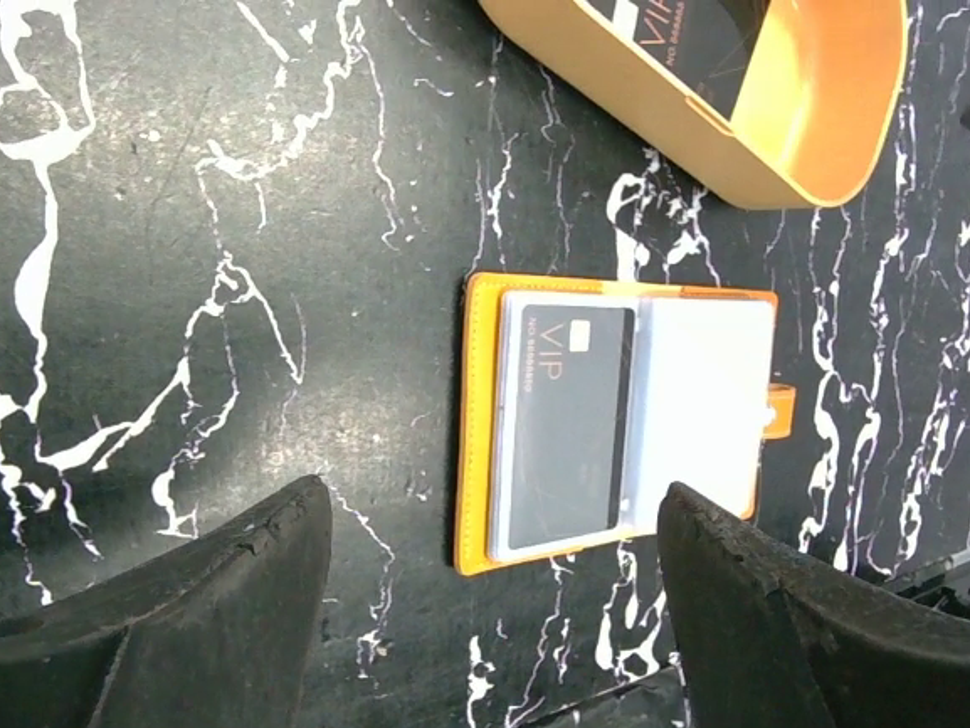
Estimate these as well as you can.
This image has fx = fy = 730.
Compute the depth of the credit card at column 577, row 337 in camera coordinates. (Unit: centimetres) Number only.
25.7
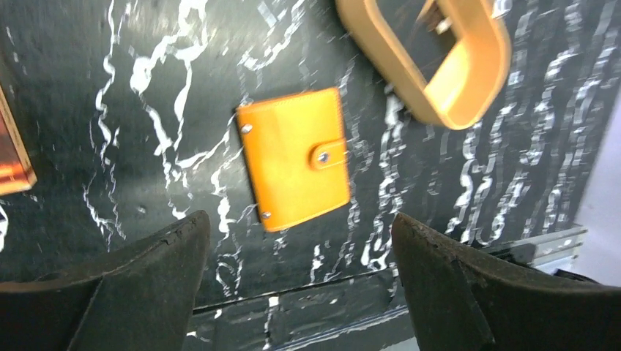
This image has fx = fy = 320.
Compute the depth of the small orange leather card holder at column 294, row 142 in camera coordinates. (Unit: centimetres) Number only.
24.7
